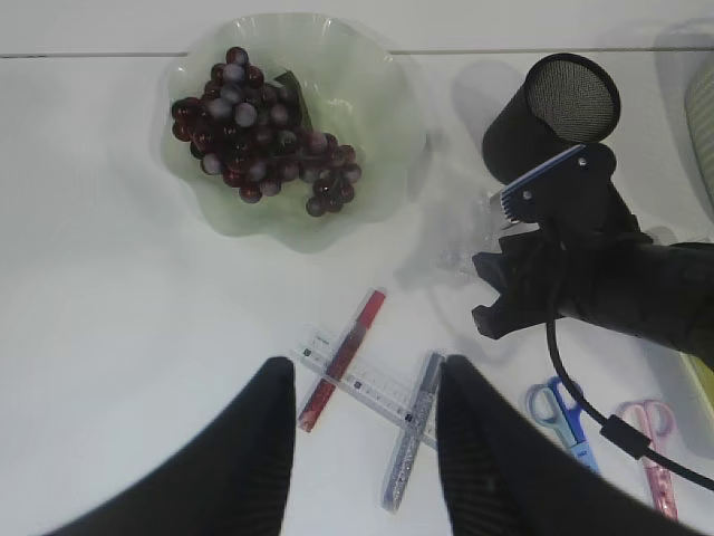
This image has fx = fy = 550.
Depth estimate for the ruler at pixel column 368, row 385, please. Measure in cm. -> 47
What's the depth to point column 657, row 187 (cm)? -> 56
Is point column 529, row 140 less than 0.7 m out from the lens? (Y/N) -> Y
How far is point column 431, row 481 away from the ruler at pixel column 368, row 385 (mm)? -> 92
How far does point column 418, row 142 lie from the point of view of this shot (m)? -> 0.48
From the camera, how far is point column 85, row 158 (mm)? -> 486
